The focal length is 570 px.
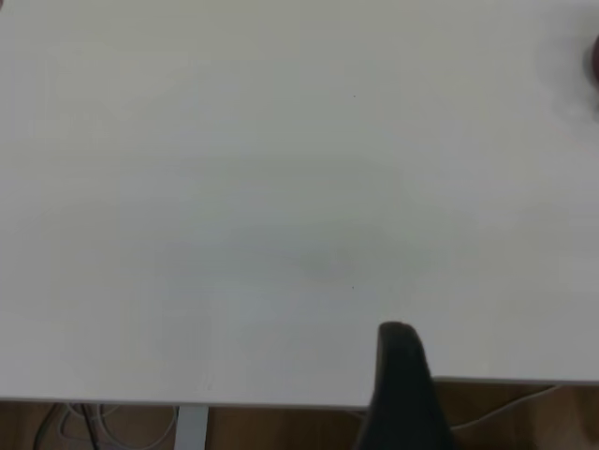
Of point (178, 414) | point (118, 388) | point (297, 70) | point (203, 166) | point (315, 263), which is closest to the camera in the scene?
point (118, 388)

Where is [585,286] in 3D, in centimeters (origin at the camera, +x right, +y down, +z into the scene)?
(23.5, 4.6, 48.8)

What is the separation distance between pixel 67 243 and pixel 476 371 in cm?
36.0

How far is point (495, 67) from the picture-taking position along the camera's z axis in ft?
1.908

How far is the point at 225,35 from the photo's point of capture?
59.9 cm

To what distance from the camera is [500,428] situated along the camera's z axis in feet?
4.607

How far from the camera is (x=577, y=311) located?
47.9 centimetres

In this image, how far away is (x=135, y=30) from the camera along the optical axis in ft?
1.971

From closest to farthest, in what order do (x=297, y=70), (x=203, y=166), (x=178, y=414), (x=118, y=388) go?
(x=118, y=388) → (x=203, y=166) → (x=297, y=70) → (x=178, y=414)

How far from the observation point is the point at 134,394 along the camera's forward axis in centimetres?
45.1

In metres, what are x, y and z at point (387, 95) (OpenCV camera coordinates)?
(0.080, -0.135, 0.568)

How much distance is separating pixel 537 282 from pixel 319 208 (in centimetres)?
19.7

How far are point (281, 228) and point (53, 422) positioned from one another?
1116 millimetres

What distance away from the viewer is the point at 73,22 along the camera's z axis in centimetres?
60.6

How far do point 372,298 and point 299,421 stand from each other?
91.4 centimetres

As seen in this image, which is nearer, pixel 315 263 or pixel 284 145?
pixel 315 263

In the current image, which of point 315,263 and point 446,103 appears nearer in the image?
point 315,263

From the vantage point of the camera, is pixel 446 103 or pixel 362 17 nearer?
pixel 446 103

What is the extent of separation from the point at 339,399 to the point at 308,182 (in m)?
0.195

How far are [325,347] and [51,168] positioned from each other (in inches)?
11.83

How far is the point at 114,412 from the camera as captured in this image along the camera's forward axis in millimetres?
1359

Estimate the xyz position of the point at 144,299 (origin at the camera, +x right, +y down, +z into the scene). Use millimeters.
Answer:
(-135, 57, 482)

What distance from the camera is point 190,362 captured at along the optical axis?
1.513 feet
